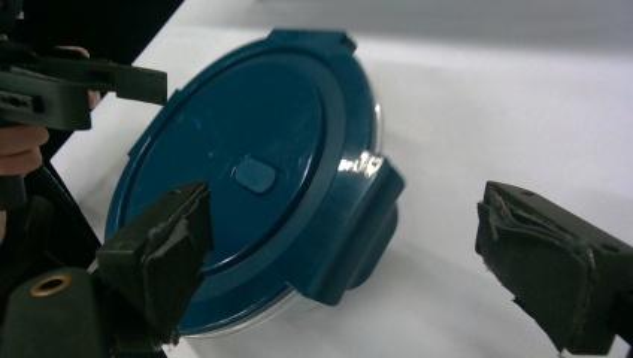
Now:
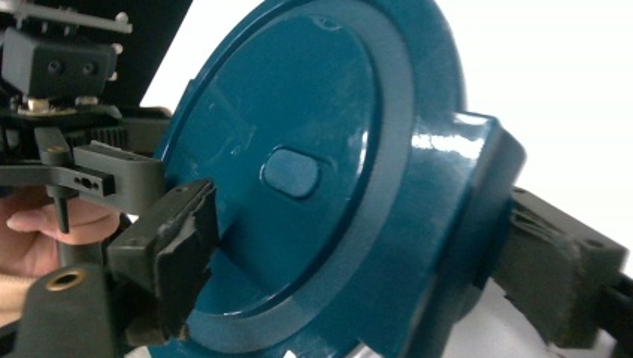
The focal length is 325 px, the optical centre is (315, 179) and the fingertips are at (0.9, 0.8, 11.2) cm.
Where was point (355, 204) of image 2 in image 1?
[297, 201]
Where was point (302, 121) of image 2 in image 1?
[268, 140]
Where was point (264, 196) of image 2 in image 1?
[233, 190]
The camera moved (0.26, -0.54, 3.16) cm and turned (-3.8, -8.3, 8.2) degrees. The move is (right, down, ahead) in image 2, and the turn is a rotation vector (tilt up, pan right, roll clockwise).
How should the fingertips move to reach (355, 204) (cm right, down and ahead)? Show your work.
Same point in image 1: (297, 201)
Lens distortion: small
Without the rotation = (297, 201) rotated by (3.8, 8.3, -8.2) degrees = (346, 178)
Shift in y = 178 - 204 = -26 px
Pixels from centre = 178 - 179 = -1 px
Depth = (focal length * move down - pixels from centre * move ahead) / shift = (325 * (-0.54) - (-1) * 3.16) / (-26) = (-175.5 - (-3.16)) / (-26) = -172.34 / (-26) = 6.6 cm
Right of the camera = (x - centre x) * depth / focal length = (355 - 315) * 6.6 / 325 = 0.8 cm
Down from the camera = (y - centre y) * depth / focal length = (204 - 179) * 6.6 / 325 = 0.5 cm
Offset = (right, down, depth) - fingertips = (0.8, 0.5, 6.6) - (0.9, 0.8, 11.2) = (-0.1, -0.3, -4.6) cm
Between the fingers? maybe
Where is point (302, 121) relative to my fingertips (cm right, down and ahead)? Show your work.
Same point in image 1: (268, 140)
Lens distortion: small, but there's too little parallax to triangulate reliably
Estimated depth: about 8.4 cm
Right of the camera = (x - centre x) * depth / focal length = (302 - 315) * 8.4 / 325 = -0.3 cm
Down from the camera = (y - centre y) * depth / focal length = (121 - 179) * 8.4 / 325 = -1.5 cm
Offset = (right, down, depth) - fingertips = (-0.3, -1.5, 8.4) - (0.9, 0.8, 11.2) = (-1.2, -2.3, -2.8) cm
Between the fingers? no
